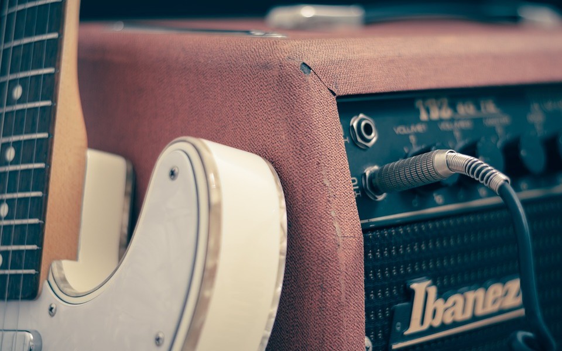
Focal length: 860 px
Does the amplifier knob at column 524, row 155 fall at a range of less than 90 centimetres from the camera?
Yes.
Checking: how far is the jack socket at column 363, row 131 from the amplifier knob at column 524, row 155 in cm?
9.0 centimetres.
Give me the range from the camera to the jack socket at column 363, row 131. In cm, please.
36.7 centimetres.
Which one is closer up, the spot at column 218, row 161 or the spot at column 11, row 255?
The spot at column 218, row 161.
